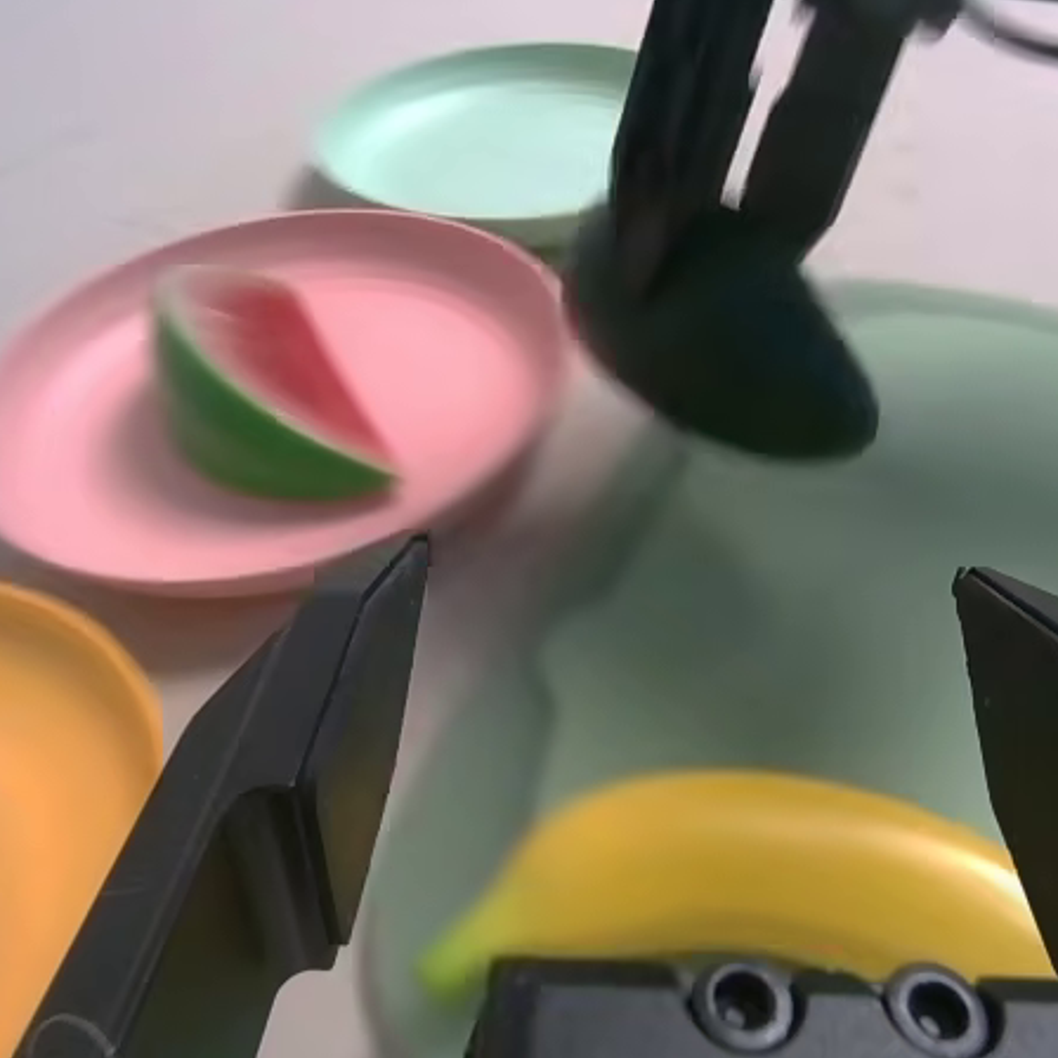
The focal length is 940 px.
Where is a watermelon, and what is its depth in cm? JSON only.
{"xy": [263, 412], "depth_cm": 27.7}
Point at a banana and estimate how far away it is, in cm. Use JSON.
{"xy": [775, 865], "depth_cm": 17.9}
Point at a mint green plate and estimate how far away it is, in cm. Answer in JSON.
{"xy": [487, 138], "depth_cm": 46.5}
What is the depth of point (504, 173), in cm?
43.9
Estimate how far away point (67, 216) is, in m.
0.43
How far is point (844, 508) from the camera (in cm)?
29.5
